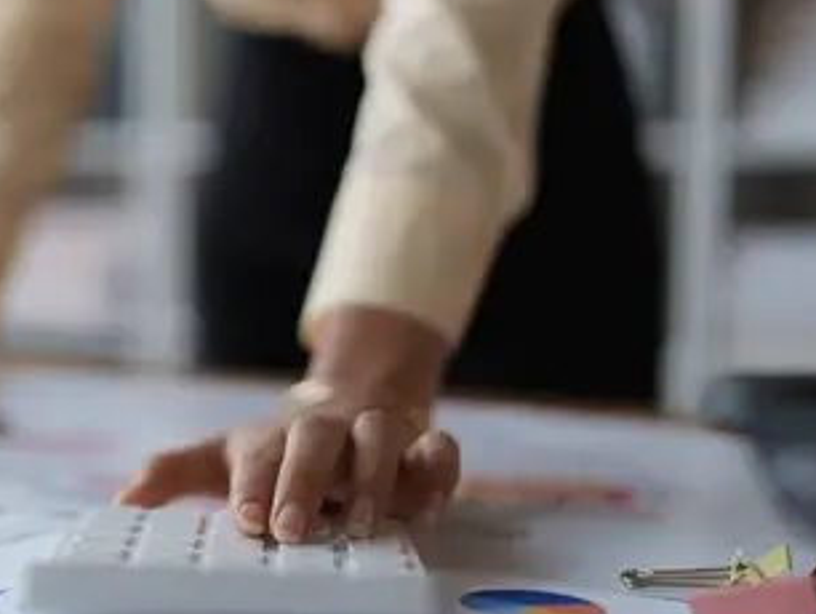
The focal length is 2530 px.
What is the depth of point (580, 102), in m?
1.78
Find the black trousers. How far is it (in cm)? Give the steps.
Location: (537, 273)
Edges: (201, 182), (660, 257)
Span in pixels = √((660 − 201)² + (257 − 182)²) = 465 px
Real span ≈ 33.0 cm
Distance from the camera = focal length × real span / span in pixels = 2530 × 33.0 / 465 = 179.5 cm
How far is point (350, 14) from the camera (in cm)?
174.4
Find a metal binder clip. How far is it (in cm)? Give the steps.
Location: (686, 575)
Edges: (622, 580), (750, 567)
Span in pixels = √((750 − 622)² + (580 − 567)²) = 129 px
Real span ≈ 4.8 cm
Distance from the camera = focal length × real span / span in pixels = 2530 × 4.8 / 129 = 94.1 cm
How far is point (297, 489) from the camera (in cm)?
93.8
